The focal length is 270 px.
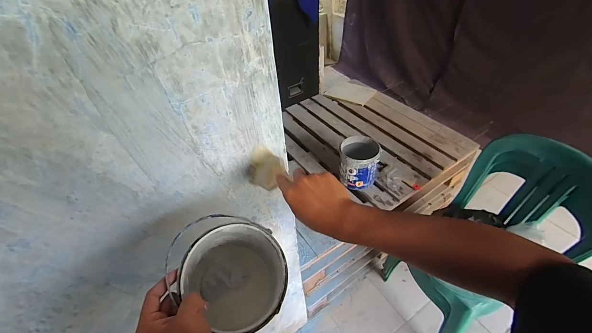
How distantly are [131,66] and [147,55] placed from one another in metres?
0.024

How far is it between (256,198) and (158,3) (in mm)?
414

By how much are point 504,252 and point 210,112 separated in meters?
0.441

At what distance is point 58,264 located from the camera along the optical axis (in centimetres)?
45.2

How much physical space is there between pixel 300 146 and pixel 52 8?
4.308 feet

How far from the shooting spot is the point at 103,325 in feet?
1.958

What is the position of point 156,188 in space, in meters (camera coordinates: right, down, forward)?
(-0.244, 0.038, 0.467)

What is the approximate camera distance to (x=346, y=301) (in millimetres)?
1461

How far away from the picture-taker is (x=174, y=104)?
0.403m

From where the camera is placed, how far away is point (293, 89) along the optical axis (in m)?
1.805

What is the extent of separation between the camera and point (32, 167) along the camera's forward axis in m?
0.353

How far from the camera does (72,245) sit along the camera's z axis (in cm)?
44.9

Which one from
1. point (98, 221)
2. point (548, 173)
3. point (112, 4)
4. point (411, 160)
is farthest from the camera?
point (411, 160)

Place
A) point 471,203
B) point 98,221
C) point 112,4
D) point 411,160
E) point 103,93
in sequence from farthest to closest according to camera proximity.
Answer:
point 471,203 > point 411,160 > point 98,221 > point 103,93 > point 112,4

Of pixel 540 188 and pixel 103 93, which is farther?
pixel 540 188

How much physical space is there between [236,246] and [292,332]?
107.0 cm

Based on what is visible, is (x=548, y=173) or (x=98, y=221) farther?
(x=548, y=173)

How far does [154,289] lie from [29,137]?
0.248 meters

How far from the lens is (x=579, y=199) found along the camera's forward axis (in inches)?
33.12

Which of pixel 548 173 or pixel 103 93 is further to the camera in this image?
pixel 548 173

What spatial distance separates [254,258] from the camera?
53.9 cm

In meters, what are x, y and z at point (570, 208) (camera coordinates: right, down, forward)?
(0.893, 0.136, 0.869)

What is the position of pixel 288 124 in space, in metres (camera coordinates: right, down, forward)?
(-0.051, -0.272, 1.717)
